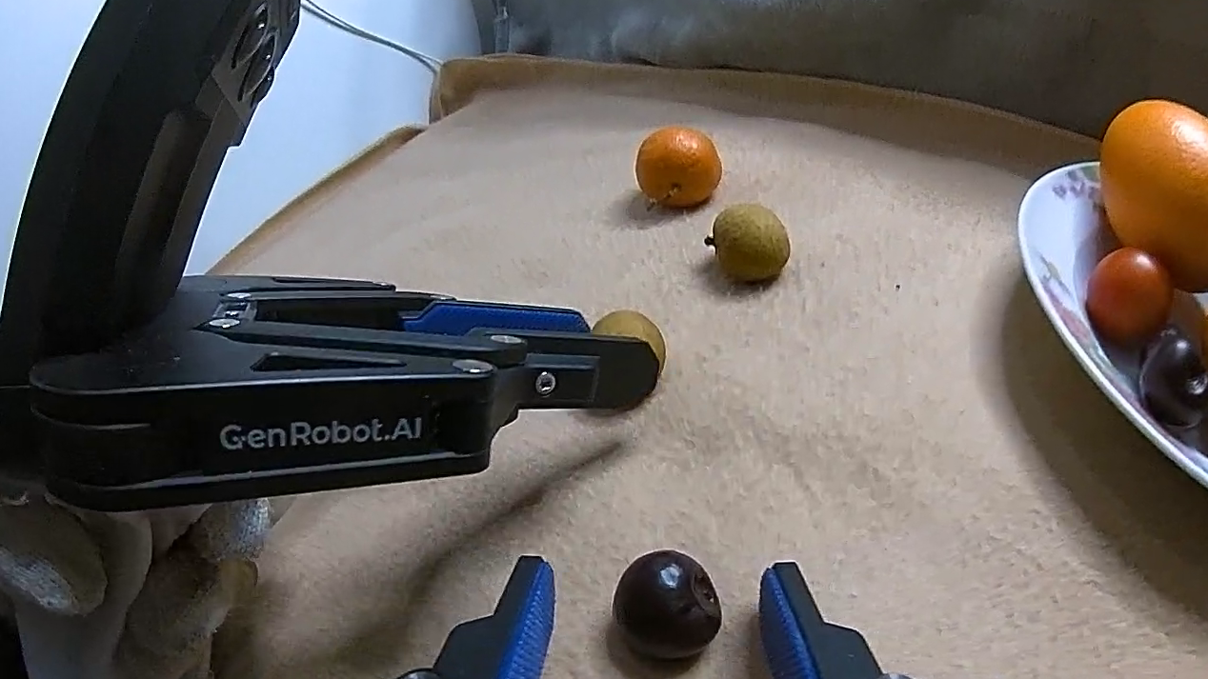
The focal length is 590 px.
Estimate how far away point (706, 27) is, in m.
0.276
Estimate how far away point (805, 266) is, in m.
0.203
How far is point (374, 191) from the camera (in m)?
0.340
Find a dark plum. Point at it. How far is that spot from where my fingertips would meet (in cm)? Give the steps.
Where the fingertips would meet: at (654, 590), depth ≈ 12.9 cm
Dark plum: at (666, 603), depth ≈ 11.7 cm
Forward = object depth - fingertip depth = 11.7 - 12.9 = -1.2 cm
Right of the fingertips ≈ 0.2 cm
Down from the fingertips ≈ -0.1 cm
Total distance = √(forward² + right² + down²) = √((-1.2)² + 0.2² + (-0.1)²) = 1.2 cm
